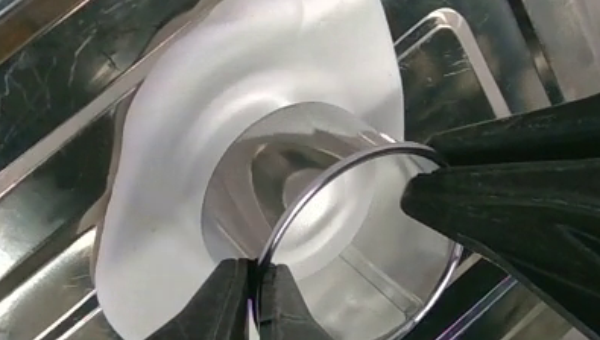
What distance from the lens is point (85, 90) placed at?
6.84 inches

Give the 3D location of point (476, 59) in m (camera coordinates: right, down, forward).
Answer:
(0.058, -0.036, 0.221)

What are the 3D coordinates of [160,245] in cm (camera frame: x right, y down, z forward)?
(-4.0, 2.2, 18.8)

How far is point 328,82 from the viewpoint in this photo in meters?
0.190

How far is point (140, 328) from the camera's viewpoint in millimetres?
196

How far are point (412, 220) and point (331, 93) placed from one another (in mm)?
44

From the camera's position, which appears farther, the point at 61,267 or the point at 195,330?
the point at 61,267

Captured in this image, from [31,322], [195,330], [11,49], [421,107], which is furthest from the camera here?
[421,107]

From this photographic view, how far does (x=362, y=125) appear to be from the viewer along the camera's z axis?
18.2 cm

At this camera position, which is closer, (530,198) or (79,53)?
(530,198)

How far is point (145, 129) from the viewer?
6.81 inches

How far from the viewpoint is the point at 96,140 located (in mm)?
178

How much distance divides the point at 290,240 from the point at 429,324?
0.328 ft

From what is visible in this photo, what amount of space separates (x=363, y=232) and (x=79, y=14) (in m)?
0.093

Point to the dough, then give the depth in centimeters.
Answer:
[248, 85], 17.8 centimeters

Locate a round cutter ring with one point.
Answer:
(357,157)

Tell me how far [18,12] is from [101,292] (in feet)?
0.260

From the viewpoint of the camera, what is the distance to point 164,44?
17.9 centimetres

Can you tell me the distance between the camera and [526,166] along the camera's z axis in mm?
139
